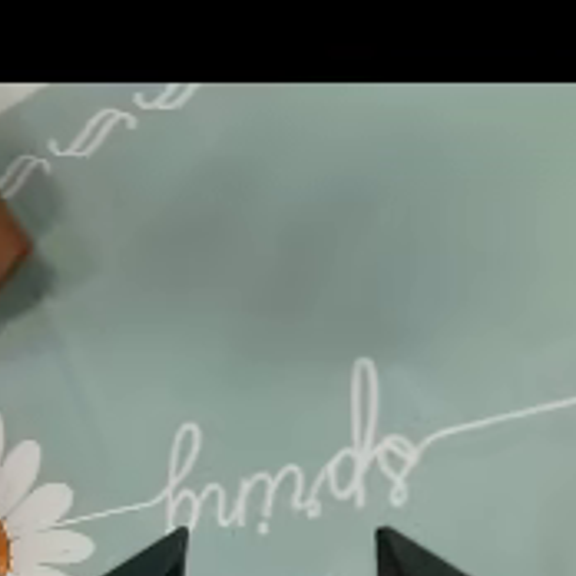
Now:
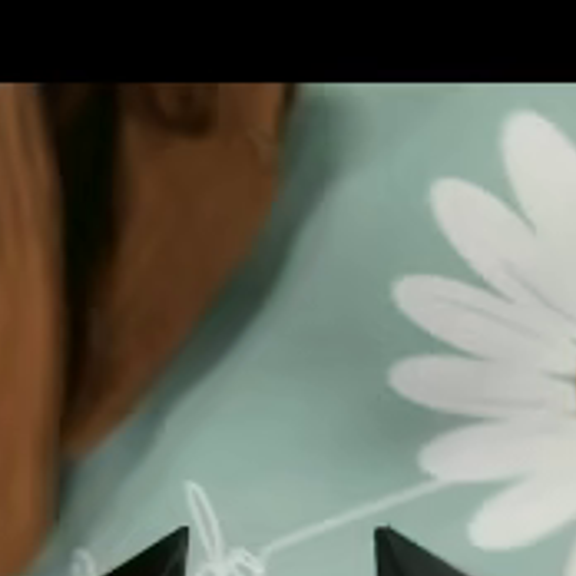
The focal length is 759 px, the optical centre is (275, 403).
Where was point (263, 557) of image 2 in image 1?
[425, 452]
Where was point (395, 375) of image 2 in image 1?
out of view
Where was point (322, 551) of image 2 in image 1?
[501, 449]
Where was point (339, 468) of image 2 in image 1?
[555, 360]
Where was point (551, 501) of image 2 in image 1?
out of view
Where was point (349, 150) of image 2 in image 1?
out of view
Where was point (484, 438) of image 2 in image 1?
out of view
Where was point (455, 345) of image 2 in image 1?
out of view
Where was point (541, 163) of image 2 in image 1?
out of view
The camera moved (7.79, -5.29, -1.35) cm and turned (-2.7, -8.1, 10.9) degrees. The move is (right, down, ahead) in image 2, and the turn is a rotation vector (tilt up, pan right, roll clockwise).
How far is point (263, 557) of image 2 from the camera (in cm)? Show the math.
In image 1: (425, 452)
Lens distortion: small
With the camera's turn undone = (425, 452) rotated by (2.7, 8.1, -10.9) degrees = (543, 377)
Shift in x = 543 - 263 = 280 px
Pixels from centre = 543 - 275 = 268 px
Depth = (focal length × move right - pixels from centre × move ahead) / shift = (759 × 7.79 - 268 × (-1.35)) / 280 = (5912.61 - (-361.8)) / 280 = 6274.41 / 280 = 22.4 cm
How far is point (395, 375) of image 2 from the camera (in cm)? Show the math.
In image 1: out of view, so can't triangulate
Depth ≈ 17.7 cm
